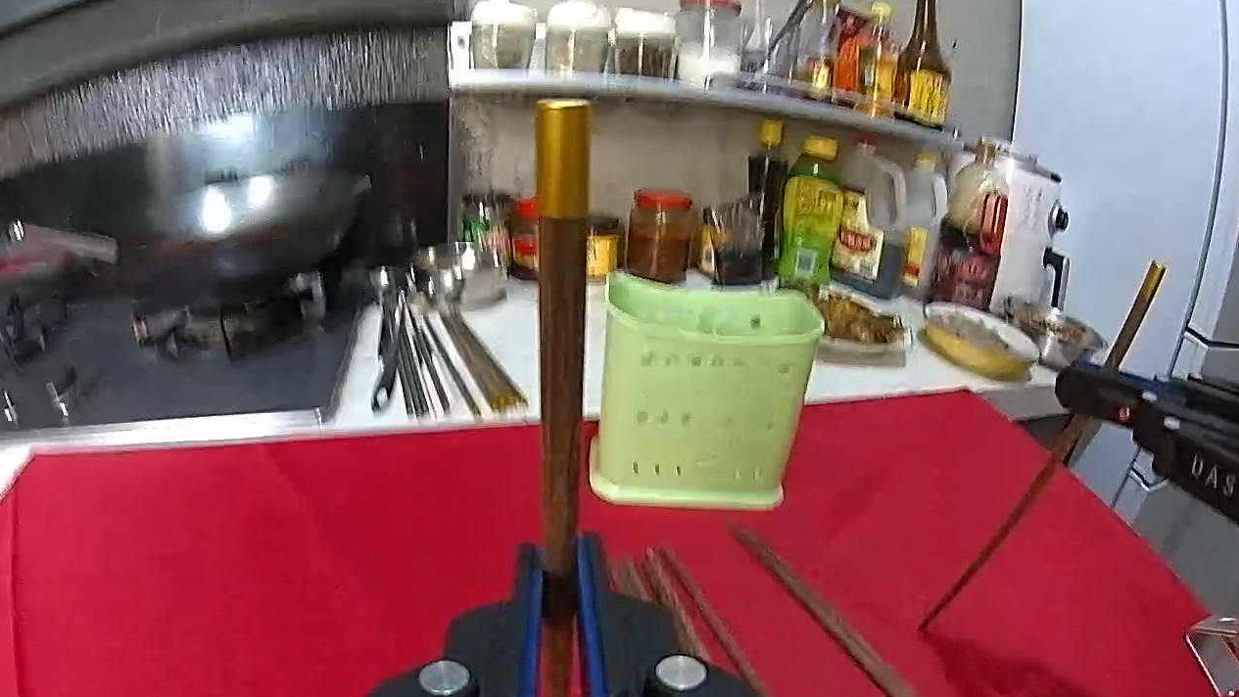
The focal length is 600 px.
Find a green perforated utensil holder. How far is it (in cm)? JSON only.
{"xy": [702, 371], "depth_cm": 36.4}
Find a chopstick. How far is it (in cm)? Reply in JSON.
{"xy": [833, 623], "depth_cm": 30.8}
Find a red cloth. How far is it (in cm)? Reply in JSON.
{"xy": [131, 601], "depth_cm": 29.5}
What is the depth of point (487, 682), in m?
0.080
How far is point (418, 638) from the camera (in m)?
0.303
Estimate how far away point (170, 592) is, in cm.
30.8
